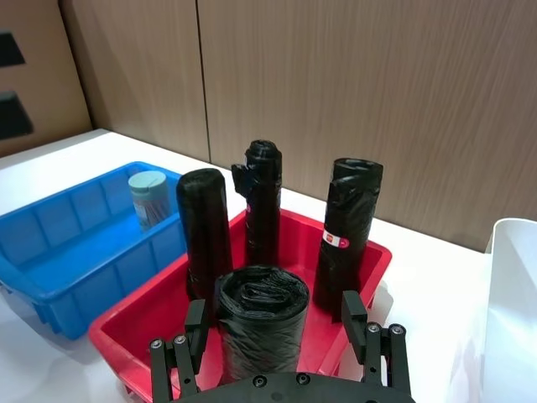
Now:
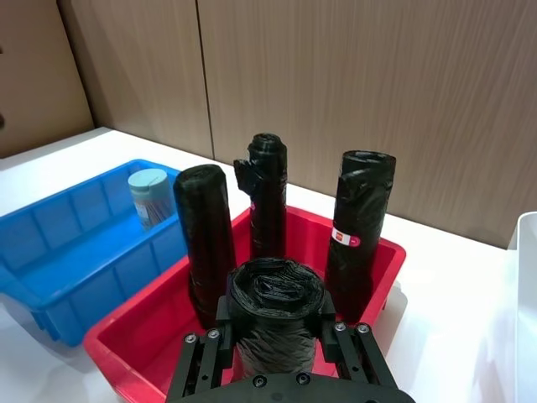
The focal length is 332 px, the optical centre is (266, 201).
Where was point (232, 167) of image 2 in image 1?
[229, 171]
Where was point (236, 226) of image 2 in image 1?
[232, 227]
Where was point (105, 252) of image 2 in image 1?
[104, 250]
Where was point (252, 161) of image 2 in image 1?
[249, 166]
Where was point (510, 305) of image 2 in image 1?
[483, 302]
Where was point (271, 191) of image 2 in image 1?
[266, 194]
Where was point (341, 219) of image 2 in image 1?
[331, 222]
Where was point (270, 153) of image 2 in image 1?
[266, 158]
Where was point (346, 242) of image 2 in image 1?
[336, 243]
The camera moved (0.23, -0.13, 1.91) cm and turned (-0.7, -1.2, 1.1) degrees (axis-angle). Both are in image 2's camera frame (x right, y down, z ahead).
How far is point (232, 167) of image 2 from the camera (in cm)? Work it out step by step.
Match in image 1: (229, 171)
Lens distortion: small
Corrected for the turn = (229, 171) rotated by (0.7, 1.2, -1.1) degrees = (235, 168)
Disparity in x = 235 - 232 = 3 px, too small to triangulate
Depth ~ 64.3 cm
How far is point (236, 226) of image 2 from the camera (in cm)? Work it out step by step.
Match in image 1: (232, 227)
Lens distortion: small
Corrected for the turn = (232, 227) rotated by (0.7, 1.2, -1.1) degrees = (240, 223)
Disparity in x = 240 - 236 = 4 px, too small to triangulate
Depth ~ 36.1 cm
